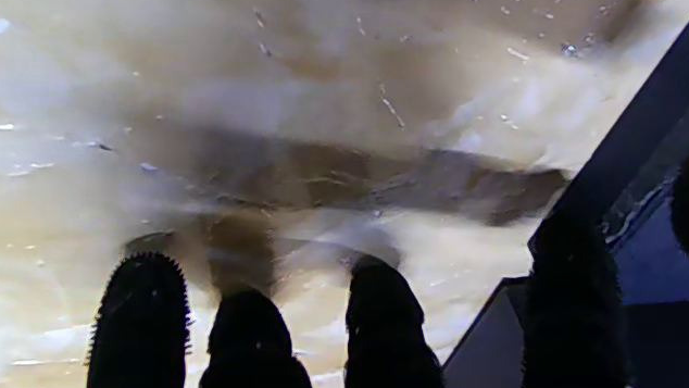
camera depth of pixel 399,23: 11.8 cm.
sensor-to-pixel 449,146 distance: 14.7 cm.
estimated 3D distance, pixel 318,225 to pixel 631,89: 9.0 cm.
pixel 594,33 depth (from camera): 12.7 cm.
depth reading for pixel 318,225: 16.1 cm.
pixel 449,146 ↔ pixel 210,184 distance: 5.7 cm.
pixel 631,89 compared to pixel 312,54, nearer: Pixel 312,54.
